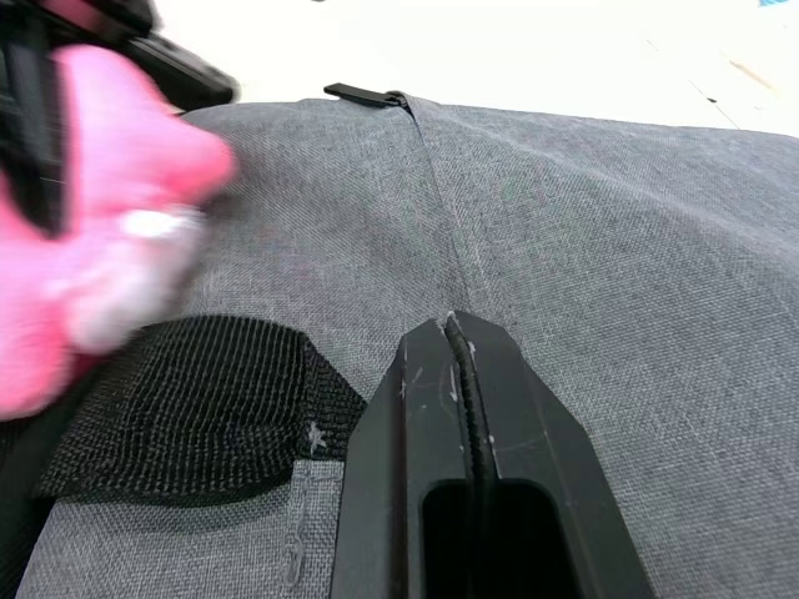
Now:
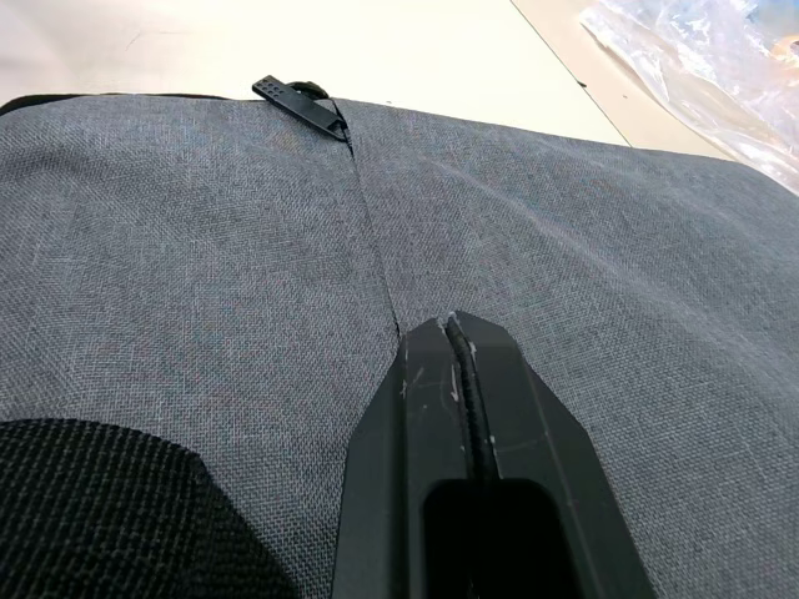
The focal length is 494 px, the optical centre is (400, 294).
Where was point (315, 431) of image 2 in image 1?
hidden
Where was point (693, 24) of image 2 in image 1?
out of view
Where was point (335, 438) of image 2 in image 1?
hidden
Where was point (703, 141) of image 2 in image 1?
out of view
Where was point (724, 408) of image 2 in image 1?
out of view
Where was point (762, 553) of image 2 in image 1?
out of view
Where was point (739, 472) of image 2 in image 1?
out of view
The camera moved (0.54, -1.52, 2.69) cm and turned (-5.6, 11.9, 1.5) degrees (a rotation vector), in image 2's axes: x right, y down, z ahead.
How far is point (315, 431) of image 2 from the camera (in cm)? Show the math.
Match in image 1: hidden, so can't triangulate
Depth ~ 8.4 cm
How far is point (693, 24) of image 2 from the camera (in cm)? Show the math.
Match in image 1: out of view, so can't triangulate
Depth ~ 36.8 cm
